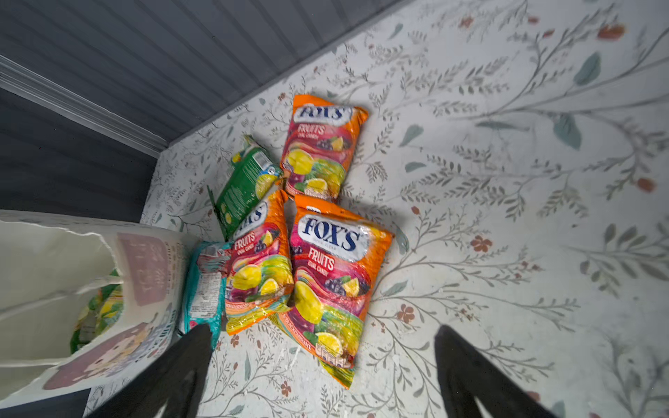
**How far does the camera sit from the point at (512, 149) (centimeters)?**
21.5

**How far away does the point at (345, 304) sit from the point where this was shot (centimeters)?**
22.6

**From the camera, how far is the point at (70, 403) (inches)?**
20.3

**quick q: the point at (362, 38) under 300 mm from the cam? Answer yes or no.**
No.

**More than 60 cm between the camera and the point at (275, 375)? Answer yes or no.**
No.

